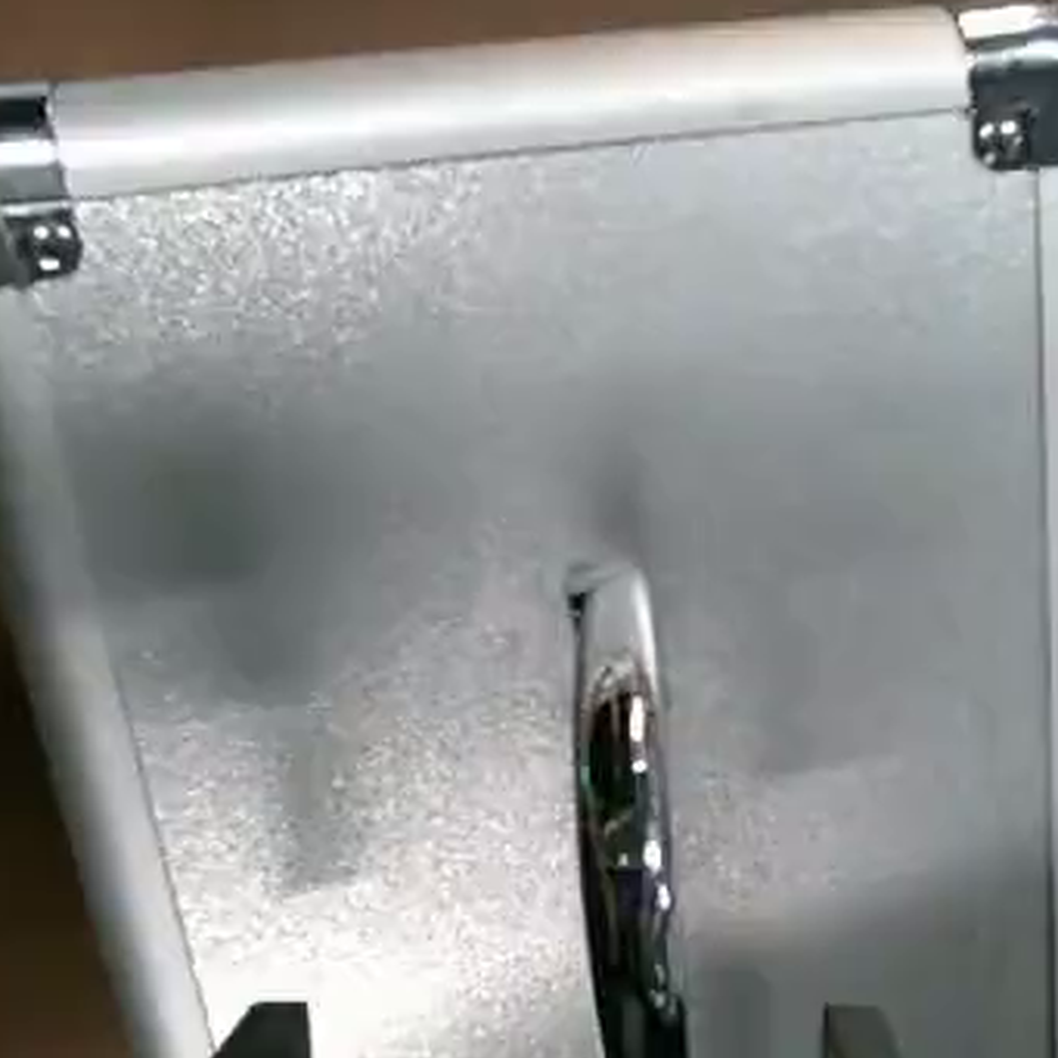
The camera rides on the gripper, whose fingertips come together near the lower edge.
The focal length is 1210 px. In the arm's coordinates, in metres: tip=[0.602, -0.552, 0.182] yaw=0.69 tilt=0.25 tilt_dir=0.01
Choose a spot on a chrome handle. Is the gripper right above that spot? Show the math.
Chrome handle: pixel (618, 702)
Going straight down, the gripper lands at: (550, 954)
Error right in the image ~ 0.008 m
Error up in the image ~ 0.045 m
Image right, in the arm's axes = (cos(yaw), sin(yaw)) = (cos(0.69), sin(0.69)) = (0.771, 0.637)
Image up, in the arm's axes = (-sin(yaw), cos(yaw)) = (-0.637, 0.771)
Move = error right * image right + error up * image up = 0.008 * (0.771, 0.637) + 0.045 * (-0.637, 0.771) = (-0.022, 0.040) m
New position = tip + move = (0.602, -0.552) + (-0.022, 0.040) = (0.580, -0.512) m
Distance to move = sqrt((-0.022)**2 + 0.040**2) = 0.046 m
Lined up (within 0.02 m)? 0.046 >= 0.02, so no
